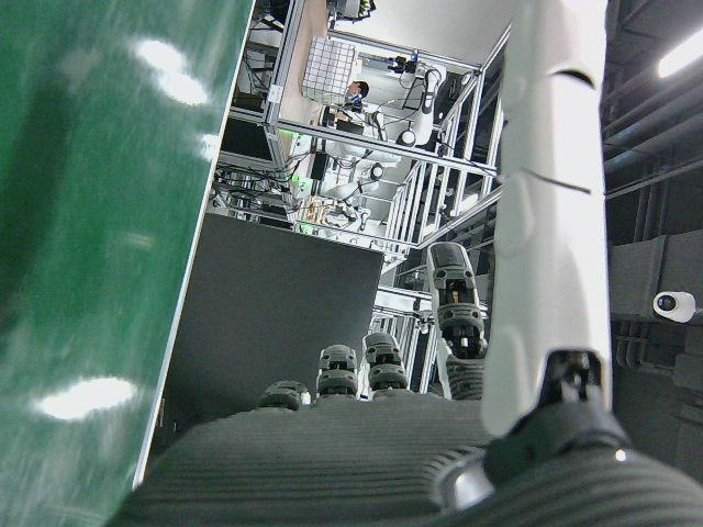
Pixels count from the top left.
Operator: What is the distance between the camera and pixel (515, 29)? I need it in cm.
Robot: 13.4
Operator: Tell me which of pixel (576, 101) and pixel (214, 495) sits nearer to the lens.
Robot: pixel (214, 495)
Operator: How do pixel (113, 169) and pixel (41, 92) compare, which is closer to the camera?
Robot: pixel (41, 92)
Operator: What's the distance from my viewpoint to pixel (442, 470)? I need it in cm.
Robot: 12.7
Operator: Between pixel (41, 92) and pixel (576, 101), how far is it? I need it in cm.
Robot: 12.9
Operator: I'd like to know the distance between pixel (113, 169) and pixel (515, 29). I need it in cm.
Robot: 12.5
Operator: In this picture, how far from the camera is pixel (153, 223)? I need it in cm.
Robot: 20.8
